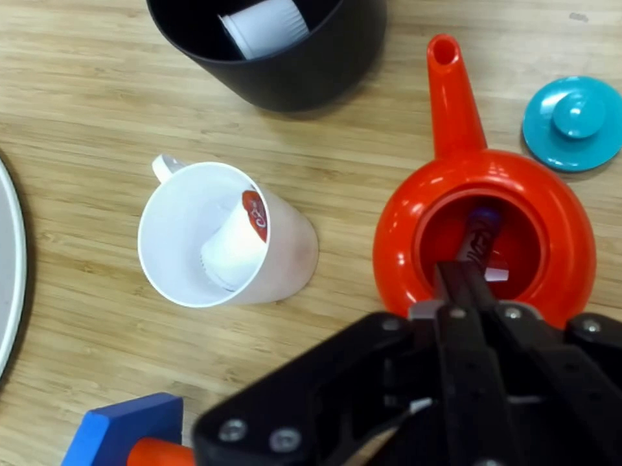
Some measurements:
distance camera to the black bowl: 268 millimetres
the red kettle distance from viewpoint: 198 millimetres
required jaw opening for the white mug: 97 millimetres
